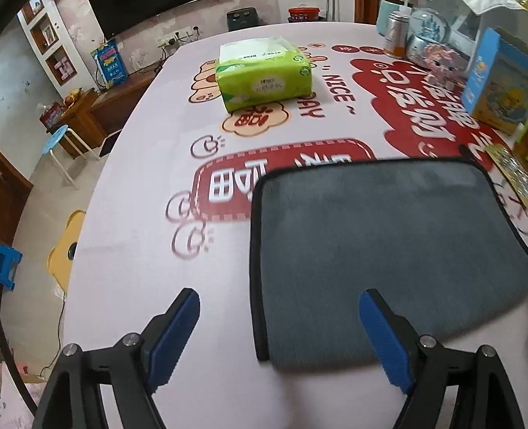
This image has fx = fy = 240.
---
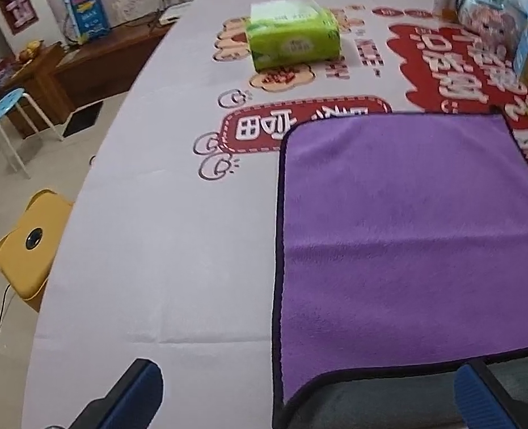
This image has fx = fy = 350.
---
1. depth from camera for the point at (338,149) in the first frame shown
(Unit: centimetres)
~26.4 centimetres
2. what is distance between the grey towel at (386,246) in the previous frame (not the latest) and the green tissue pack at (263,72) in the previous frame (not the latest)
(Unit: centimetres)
~26.9 centimetres
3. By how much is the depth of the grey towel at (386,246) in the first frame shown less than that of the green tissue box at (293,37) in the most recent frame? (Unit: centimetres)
28.6 centimetres
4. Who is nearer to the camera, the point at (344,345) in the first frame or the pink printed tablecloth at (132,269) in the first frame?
The point at (344,345) in the first frame
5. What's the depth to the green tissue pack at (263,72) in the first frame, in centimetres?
~28.6 centimetres
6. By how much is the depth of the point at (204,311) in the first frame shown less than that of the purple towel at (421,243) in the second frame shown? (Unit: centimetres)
9.4 centimetres
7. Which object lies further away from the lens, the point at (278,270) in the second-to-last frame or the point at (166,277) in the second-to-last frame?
The point at (166,277) in the second-to-last frame
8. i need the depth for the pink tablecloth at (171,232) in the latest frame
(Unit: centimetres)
~35.2 centimetres
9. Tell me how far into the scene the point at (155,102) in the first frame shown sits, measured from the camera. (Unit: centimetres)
~41.7 centimetres
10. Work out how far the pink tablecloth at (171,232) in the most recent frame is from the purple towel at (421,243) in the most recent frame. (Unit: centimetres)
~24.3 centimetres
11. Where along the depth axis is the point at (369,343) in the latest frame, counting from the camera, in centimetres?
~24.4 centimetres
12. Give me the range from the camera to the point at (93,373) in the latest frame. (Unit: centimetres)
~27.5 centimetres
